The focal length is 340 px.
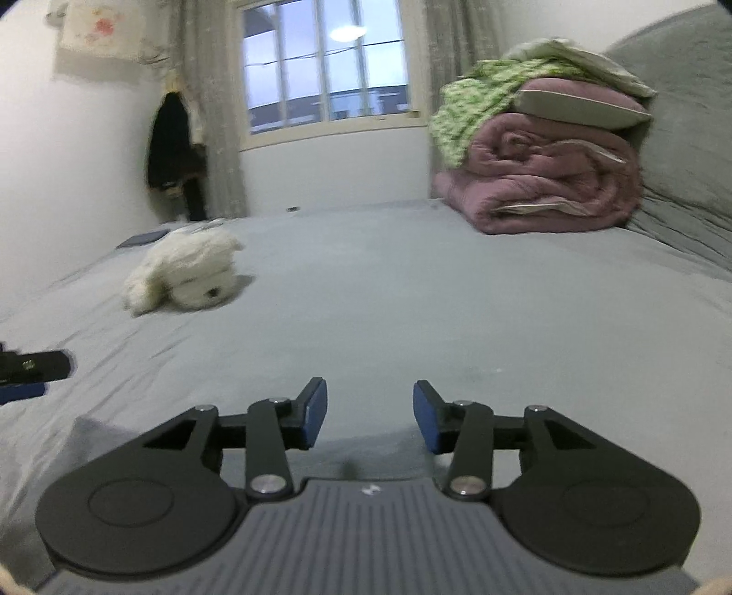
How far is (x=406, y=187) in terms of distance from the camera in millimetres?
2196

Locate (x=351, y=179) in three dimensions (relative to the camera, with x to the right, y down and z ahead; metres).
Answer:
(-0.120, -0.848, 2.216)

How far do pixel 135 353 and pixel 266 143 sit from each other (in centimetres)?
221.9

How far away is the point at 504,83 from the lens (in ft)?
2.31

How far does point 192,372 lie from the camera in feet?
1.08

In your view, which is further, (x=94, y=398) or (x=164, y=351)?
(x=164, y=351)

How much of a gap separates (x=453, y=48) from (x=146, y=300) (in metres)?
2.20

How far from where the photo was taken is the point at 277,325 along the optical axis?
415 millimetres

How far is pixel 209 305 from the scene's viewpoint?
1.631 ft

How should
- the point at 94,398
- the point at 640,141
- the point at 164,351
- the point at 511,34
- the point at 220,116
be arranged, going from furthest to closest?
the point at 220,116 > the point at 511,34 > the point at 640,141 > the point at 164,351 > the point at 94,398

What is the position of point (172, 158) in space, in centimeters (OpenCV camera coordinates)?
(-130.2, -96.7, 184.5)

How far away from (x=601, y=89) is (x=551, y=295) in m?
0.66

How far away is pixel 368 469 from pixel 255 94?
2706mm

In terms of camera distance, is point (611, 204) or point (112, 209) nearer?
point (611, 204)

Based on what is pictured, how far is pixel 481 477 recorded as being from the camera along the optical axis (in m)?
0.06

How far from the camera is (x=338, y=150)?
216.0cm

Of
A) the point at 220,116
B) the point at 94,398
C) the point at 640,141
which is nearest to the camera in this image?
the point at 94,398

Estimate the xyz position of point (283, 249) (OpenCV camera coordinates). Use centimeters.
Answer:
(-19.8, -12.7, 77.4)

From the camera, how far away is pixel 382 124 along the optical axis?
6.845 feet

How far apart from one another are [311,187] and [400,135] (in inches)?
28.01

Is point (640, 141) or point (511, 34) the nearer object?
point (640, 141)

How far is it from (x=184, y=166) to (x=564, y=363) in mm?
2388

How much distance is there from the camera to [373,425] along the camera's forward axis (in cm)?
24.3
